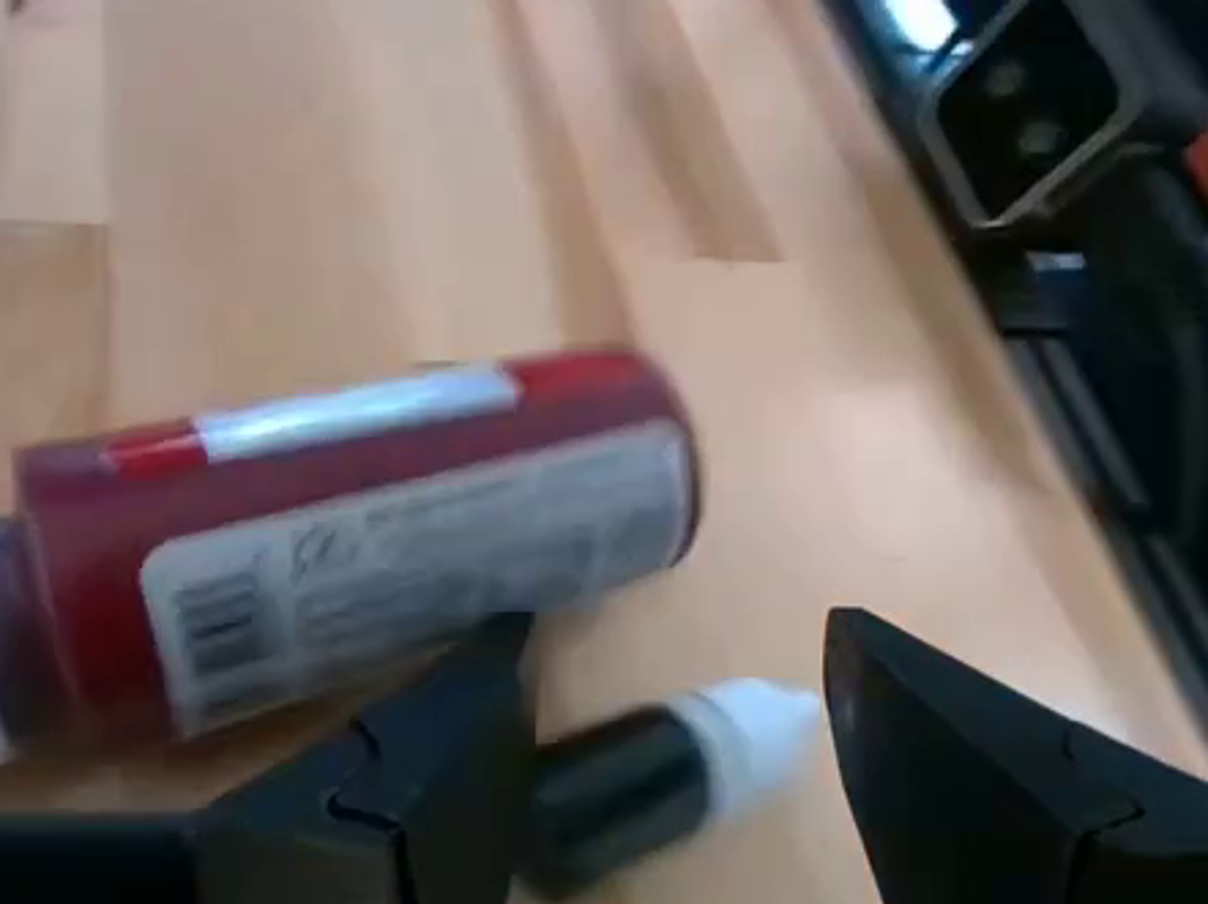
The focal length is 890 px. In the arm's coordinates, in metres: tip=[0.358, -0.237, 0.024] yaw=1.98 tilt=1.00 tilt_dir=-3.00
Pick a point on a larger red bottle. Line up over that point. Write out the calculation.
Larger red bottle: at (299, 547)
Spot straight below the gripper: (648, 689)
Gap right in the image ≈ -0.048 m
Gap up in the image ≈ 0.002 m
Image right, in the arm's axes = (cos(yaw), sin(yaw)) = (cos(1.98), sin(1.98)) = (-0.398, 0.917)
Image up, in the arm's axes = (-sin(yaw), cos(yaw)) = (-0.917, -0.398)
Move = gap right · image right + gap up · image up = -0.048 · (-0.398, 0.917) + 0.002 · (-0.917, -0.398) = (0.017, -0.045) m
Goal = tip + move = (0.358, -0.237) + (0.017, -0.045) = (0.375, -0.282) m
Distance to move = √(0.017² + (-0.045)²) = 0.048 m
Lined up before moving (within 0.02 m)? 0.048 ≥ 0.02, so no
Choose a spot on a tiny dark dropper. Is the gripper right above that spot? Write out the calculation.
Tiny dark dropper: at (657, 771)
Spot straight below the gripper: (648, 689)
Gap right in the image ≈ 0.000 m
Gap up in the image ≈ -0.011 m
Image right, in the arm's axes = (cos(yaw), sin(yaw)) = (cos(1.98), sin(1.98)) = (-0.398, 0.917)
Image up, in the arm's axes = (-sin(yaw), cos(yaw)) = (-0.917, -0.398)
Move = gap right · image right + gap up · image up = 0.000 · (-0.398, 0.917) + (-0.011) · (-0.917, -0.398) = (0.010, 0.004) m
Goal = tip + move = (0.358, -0.237) + (0.010, 0.004) = (0.368, -0.233) m
Distance to move = √(0.010² + 0.004²) = 0.011 m
Lined up (within 0.02 m)? 0.011 < 0.02, so yes
